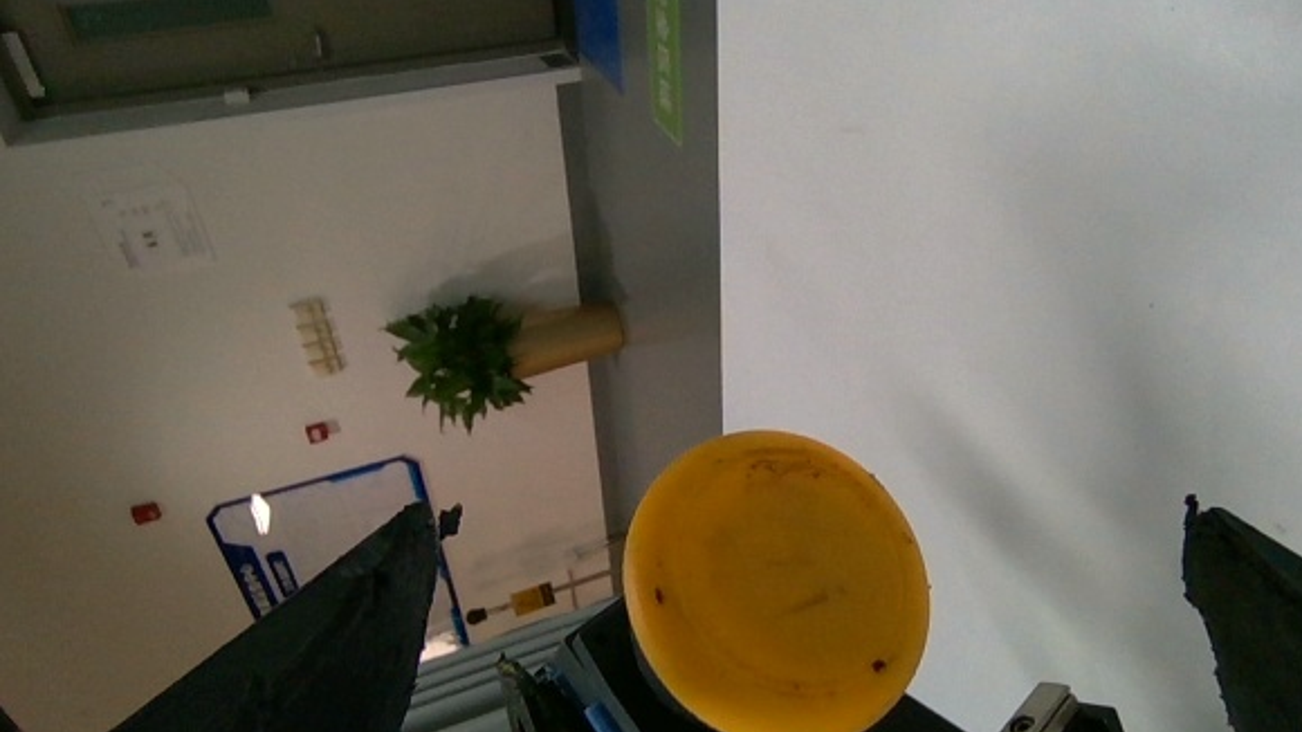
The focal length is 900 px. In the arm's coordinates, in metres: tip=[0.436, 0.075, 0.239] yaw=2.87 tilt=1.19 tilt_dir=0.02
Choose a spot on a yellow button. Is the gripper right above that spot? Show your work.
Yellow button: at (775, 578)
Where the gripper would land: (789, 529)
Gap right in the image ≈ 0.003 m
Gap up in the image ≈ -0.004 m
Image right, in the arm's axes = (cos(yaw), sin(yaw)) = (cos(2.87), sin(2.87)) = (-0.963, 0.268)
Image up, in the arm's axes = (-sin(yaw), cos(yaw)) = (-0.268, -0.963)
Move = gap right · image right + gap up · image up = 0.003 · (-0.963, 0.268) + (-0.004) · (-0.268, -0.963) = (-0.002, 0.005) m
Goal = tip + move = (0.436, 0.075) + (-0.002, 0.005) = (0.434, 0.080) m
Length of the move = √((-0.002)² + 0.005²) = 0.005 m
Lined up (within 0.02 m)? 0.005 < 0.02, so yes
